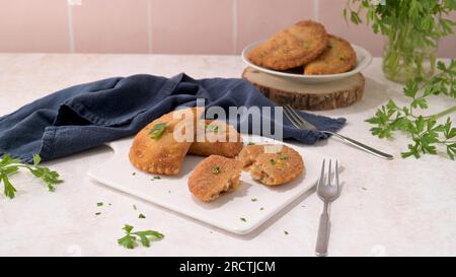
The parsley sprig at pixel 138,235 length (cm)? Round it. Just the number.
=> 5
What's the real length of the white ceramic bowl, longest dimension (cm)? Round it. Just the number.
=> 17
How wide is the glass vase from the gripper's point of view (cm)? Round it. Just the number.
=> 8
Which would the camera see as farther away: the white ceramic bowl or the parsley sprig at pixel 138,235?
=> white ceramic bowl
